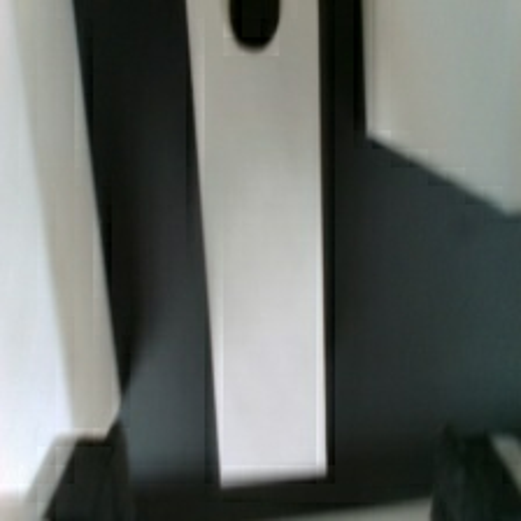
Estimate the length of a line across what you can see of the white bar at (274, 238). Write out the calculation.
Actual size: about 2.9 cm
Edge pixels: (206, 243), (320, 235)
Size in the image = sqrt((320 - 206)^2 + (243 - 235)^2) = 114 px
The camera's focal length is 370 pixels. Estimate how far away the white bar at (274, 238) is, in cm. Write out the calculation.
Distance from the camera = focal length * actual size / size in the image = 370 * 2.9 / 114 = 9.4 cm
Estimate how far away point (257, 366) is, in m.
0.10
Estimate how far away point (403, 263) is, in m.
0.13
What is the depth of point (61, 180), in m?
0.10
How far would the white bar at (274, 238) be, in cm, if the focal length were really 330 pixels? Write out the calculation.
Distance from the camera = focal length * actual size / size in the image = 330 * 2.9 / 114 = 8.4 cm
